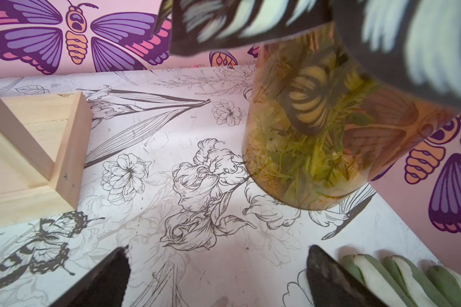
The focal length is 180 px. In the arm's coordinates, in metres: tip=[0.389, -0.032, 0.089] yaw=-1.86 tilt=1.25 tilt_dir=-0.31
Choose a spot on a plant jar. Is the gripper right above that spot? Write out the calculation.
Plant jar: pixel (312, 134)
Going straight down, the gripper lands at: (210, 291)
Offset right in the image ≈ 0.076 m
Offset up in the image ≈ 0.082 m
Image right, in the arm's axes = (cos(yaw), sin(yaw)) = (cos(-1.86), sin(-1.86)) = (-0.285, -0.958)
Image up, in the arm's axes = (-sin(yaw), cos(yaw)) = (0.958, -0.285)
Move = offset right × image right + offset up × image up = 0.076 × (-0.285, -0.958) + 0.082 × (0.958, -0.285) = (0.057, -0.096) m
New position = tip + move = (0.389, -0.032) + (0.057, -0.096) = (0.446, -0.128) m
Distance to move = √(0.057² + (-0.096)²) = 0.112 m
Lined up (within 0.02 m)? 0.112 ≥ 0.02, so no
